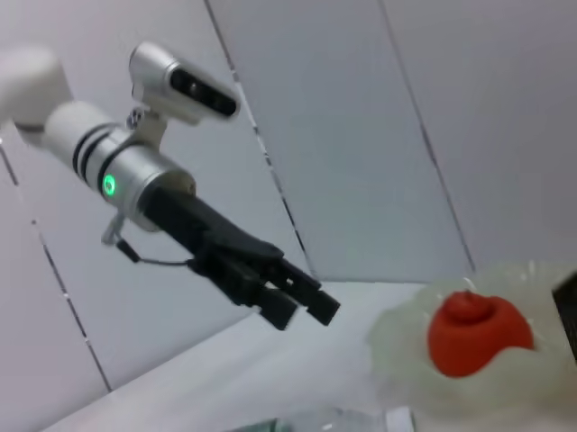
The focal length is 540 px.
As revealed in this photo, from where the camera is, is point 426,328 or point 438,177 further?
point 438,177

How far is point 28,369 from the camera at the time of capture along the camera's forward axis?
0.800 m

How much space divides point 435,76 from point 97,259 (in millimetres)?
571

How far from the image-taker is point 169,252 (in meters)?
0.911

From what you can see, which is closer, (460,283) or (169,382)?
(460,283)

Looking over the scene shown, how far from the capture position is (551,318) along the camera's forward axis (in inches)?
19.65

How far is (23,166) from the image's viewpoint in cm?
81.5

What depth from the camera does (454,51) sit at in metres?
0.583

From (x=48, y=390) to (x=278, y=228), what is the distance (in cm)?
45.1

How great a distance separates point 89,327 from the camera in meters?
0.850

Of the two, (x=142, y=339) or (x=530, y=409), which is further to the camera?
(x=142, y=339)

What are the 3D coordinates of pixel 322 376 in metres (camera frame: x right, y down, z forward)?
(0.030, 0.174, 0.597)

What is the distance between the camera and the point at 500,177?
0.596 m

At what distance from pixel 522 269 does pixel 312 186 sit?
17.11 inches

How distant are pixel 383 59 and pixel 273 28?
0.786ft

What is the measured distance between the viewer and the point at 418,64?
630 millimetres

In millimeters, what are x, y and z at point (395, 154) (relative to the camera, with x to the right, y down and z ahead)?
(132, -83, 718)

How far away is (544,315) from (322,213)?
1.520ft

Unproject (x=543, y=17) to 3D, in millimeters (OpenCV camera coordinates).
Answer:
(222, -179, 493)

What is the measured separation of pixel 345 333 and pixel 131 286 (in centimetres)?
37.6

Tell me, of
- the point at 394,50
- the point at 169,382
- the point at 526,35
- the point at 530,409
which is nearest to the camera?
the point at 530,409

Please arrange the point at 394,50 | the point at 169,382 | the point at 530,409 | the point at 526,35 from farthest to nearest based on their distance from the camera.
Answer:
the point at 169,382
the point at 394,50
the point at 526,35
the point at 530,409

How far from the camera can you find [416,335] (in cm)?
53.2
